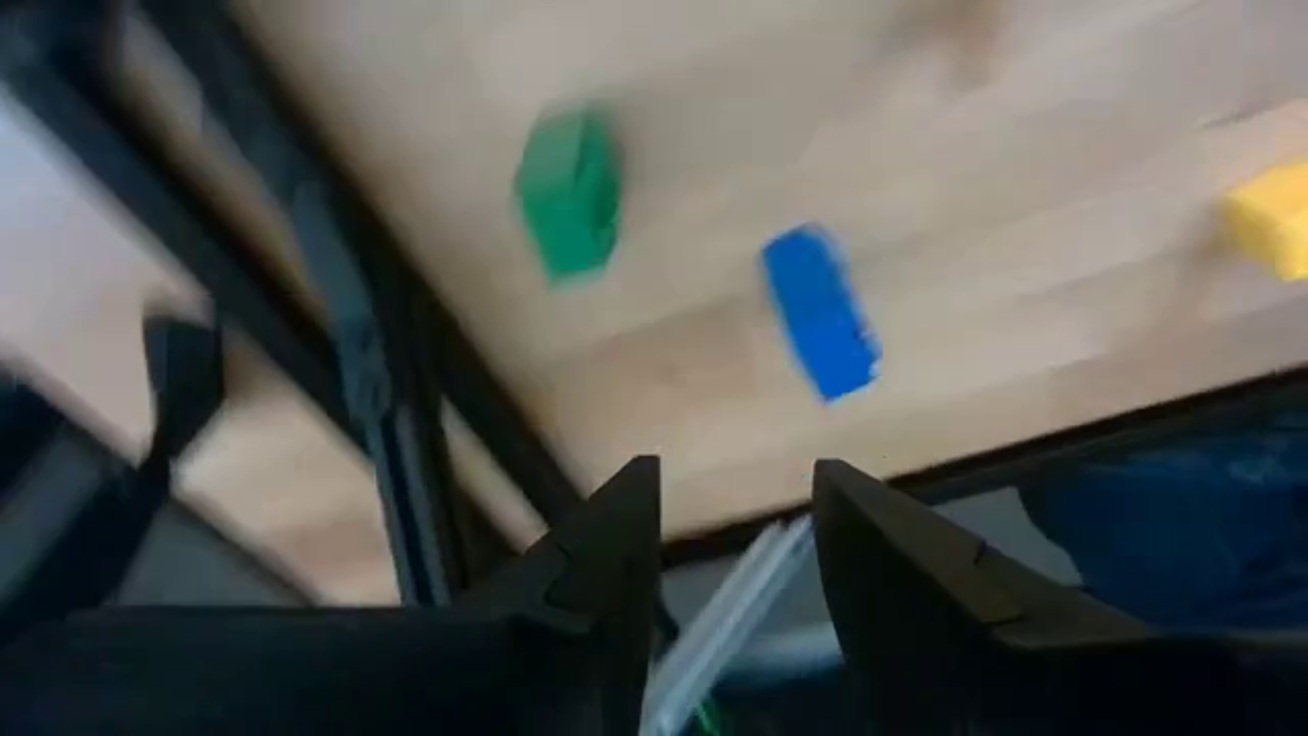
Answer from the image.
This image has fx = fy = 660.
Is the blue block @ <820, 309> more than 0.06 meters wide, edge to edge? No.
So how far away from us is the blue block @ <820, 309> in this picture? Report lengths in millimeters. About 222 millimeters.
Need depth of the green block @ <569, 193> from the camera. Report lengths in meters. About 0.188 meters.
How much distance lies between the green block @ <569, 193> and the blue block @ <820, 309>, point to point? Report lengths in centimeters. About 9.2 centimeters.
